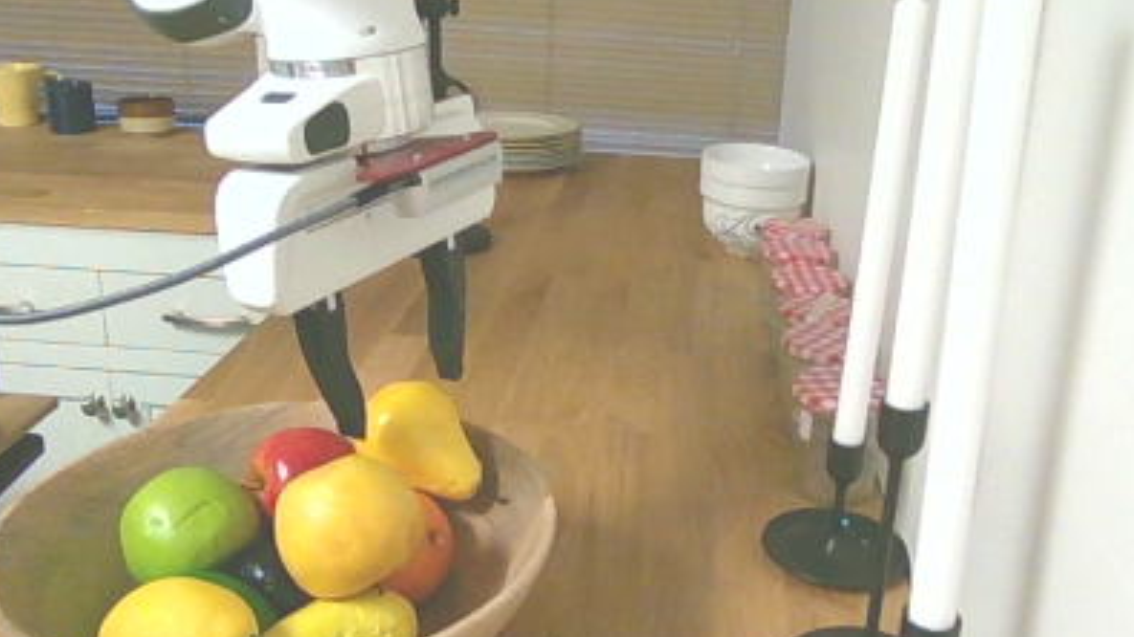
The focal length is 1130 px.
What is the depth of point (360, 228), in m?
0.63
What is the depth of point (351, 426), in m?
0.66
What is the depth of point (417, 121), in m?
0.62
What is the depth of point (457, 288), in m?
0.72
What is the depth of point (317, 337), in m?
0.63
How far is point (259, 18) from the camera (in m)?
0.60
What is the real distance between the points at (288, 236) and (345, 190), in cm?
4.9
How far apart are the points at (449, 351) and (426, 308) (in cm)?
3.1
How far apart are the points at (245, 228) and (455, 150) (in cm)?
15.9
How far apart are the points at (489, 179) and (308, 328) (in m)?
0.16
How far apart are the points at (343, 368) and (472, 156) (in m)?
0.16
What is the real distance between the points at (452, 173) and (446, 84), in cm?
5.6
